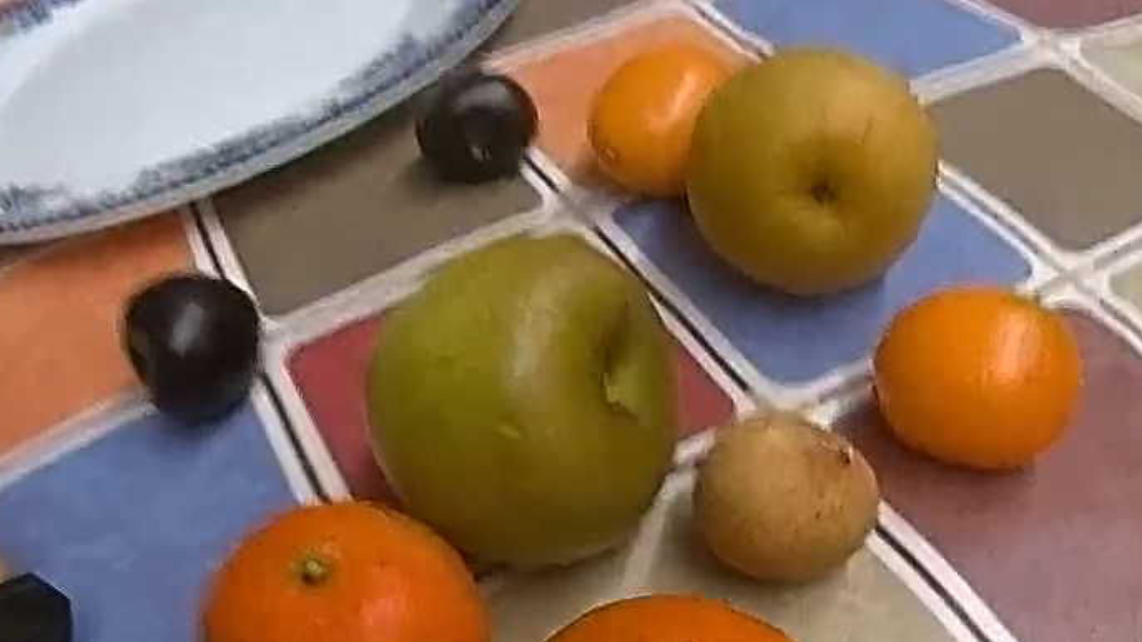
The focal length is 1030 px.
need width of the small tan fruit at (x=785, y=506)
About 1.1 inches.
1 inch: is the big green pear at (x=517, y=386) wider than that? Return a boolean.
True
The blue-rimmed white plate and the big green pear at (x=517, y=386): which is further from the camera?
The blue-rimmed white plate.
